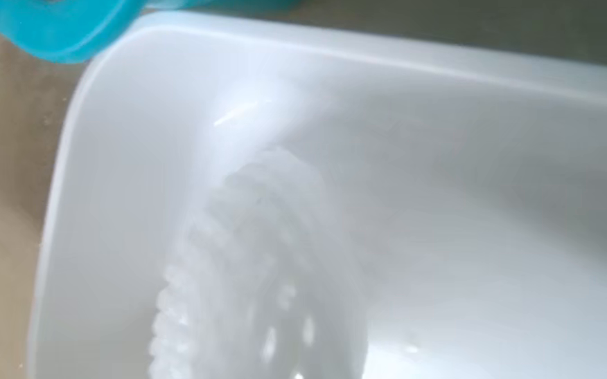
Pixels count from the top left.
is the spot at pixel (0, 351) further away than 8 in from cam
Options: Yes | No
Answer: Yes
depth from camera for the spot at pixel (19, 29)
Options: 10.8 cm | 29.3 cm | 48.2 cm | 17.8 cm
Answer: 10.8 cm
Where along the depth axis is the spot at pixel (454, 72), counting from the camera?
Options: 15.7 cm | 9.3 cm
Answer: 9.3 cm
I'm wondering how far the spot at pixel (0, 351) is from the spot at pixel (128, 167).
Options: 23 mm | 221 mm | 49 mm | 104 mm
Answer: 221 mm
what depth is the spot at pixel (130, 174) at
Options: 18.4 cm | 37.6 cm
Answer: 18.4 cm
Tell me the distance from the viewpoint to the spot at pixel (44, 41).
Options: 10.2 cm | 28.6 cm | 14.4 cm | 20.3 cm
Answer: 10.2 cm
